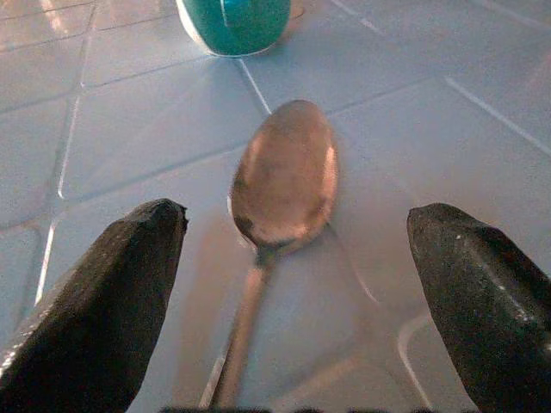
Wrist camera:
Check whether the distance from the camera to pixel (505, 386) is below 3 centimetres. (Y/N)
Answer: N.
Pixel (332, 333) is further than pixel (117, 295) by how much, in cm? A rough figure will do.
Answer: 5 centimetres.
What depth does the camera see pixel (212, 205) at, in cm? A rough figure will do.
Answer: 15 centimetres.
